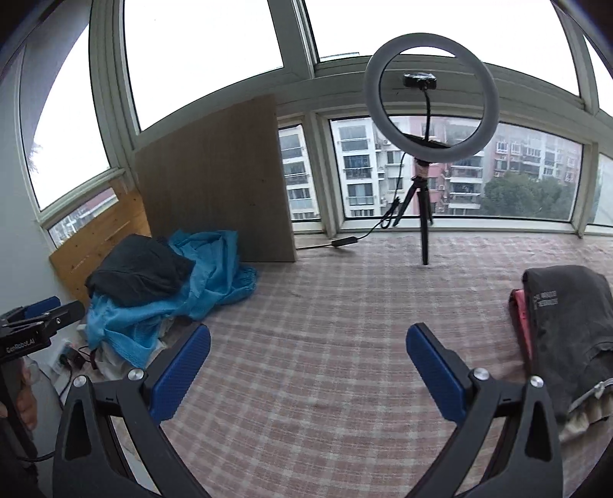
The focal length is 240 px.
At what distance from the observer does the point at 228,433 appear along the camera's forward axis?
0.259m

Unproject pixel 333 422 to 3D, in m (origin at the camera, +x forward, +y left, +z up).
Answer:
(0.256, -0.035, -0.218)

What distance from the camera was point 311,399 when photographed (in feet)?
0.951

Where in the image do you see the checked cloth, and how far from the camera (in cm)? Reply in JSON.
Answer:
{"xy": [345, 307], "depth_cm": 42.2}

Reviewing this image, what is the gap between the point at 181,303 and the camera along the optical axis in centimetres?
43.0

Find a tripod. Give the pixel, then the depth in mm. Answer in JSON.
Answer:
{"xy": [424, 198], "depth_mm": 425}

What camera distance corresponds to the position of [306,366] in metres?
0.335

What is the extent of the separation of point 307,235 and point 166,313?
426 millimetres

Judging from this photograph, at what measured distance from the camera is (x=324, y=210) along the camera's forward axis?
0.605 meters

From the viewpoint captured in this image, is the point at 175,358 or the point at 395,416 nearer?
the point at 175,358

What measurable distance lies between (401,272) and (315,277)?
185 mm

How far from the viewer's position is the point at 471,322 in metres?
0.330

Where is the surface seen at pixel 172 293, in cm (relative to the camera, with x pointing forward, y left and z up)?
(44.2, 28.4, -7.9)

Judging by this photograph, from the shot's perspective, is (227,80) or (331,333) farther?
(227,80)

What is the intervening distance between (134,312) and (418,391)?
0.516 m

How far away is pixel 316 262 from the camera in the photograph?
555 mm

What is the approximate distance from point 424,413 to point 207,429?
1.017 feet

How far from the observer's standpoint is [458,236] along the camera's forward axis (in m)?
0.525
